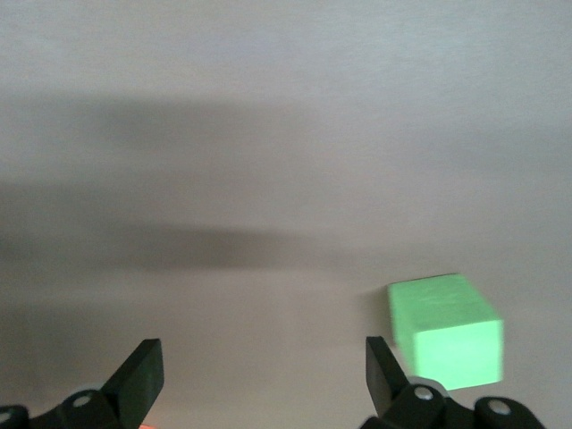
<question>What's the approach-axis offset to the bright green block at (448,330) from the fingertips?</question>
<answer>Roughly 7.0cm ahead of the tips.</answer>
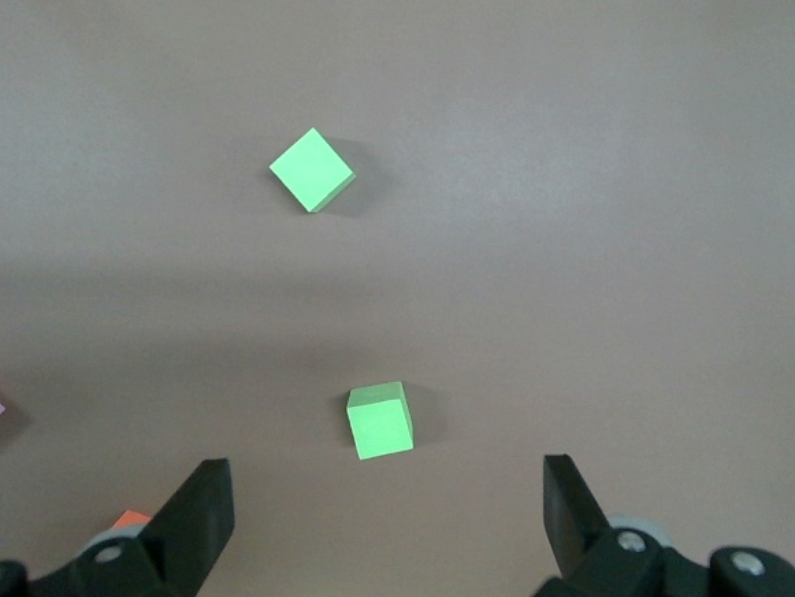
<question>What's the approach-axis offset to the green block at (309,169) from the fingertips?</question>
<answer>Roughly 38.1cm ahead of the tips.</answer>
